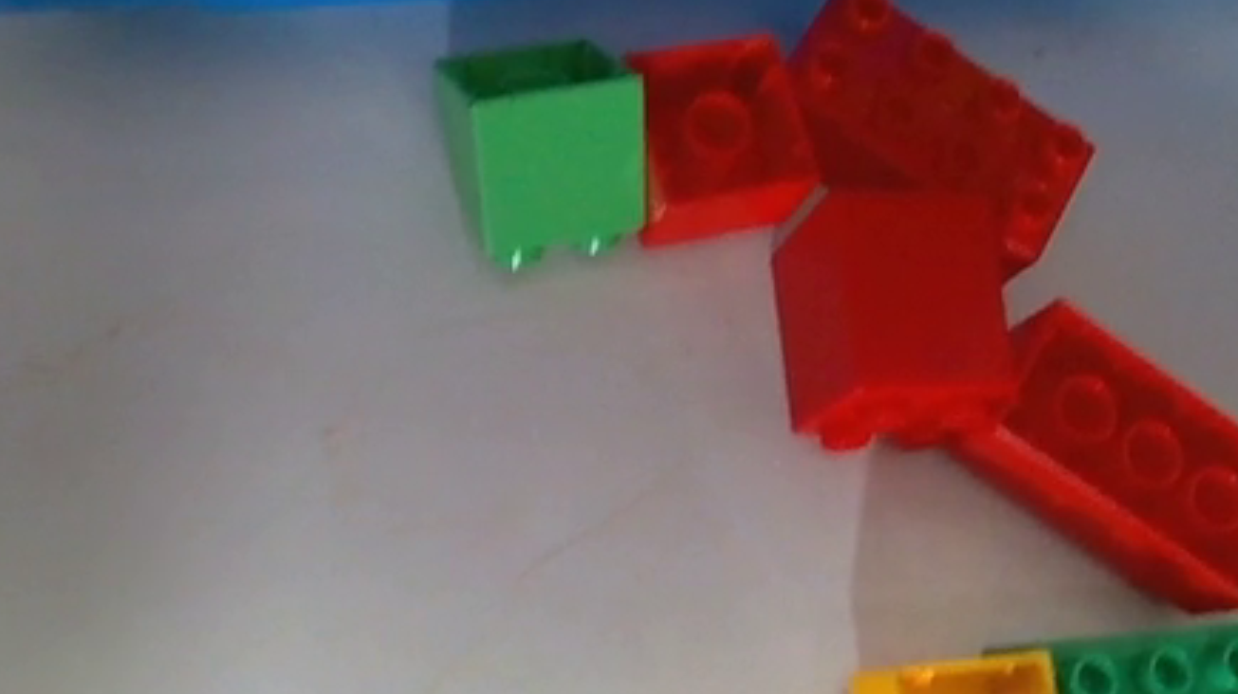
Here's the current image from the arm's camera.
Between the red lego at pixel (1159,482) and the green brick at pixel (545,118), which has the smaller pixel column number, counting from the image's left edge: the red lego at pixel (1159,482) or the green brick at pixel (545,118)? Format: JSON
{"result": "the green brick"}
After turning this image a quarter turn clockwise, is the red lego at pixel (1159,482) below or above the green brick at pixel (545,118)? Format: JSON
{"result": "below"}
To drag a selection box from the center of the green brick at pixel (545,118) to the center of the red lego at pixel (1159,482) in top-origin pixel coordinates, would the y displacement be positive or negative? Format: JSON
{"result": "positive"}
Would the green brick at pixel (545,118) have a bigger row number than the red lego at pixel (1159,482) in an image array where row 0 is the top? Format: JSON
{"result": "no"}
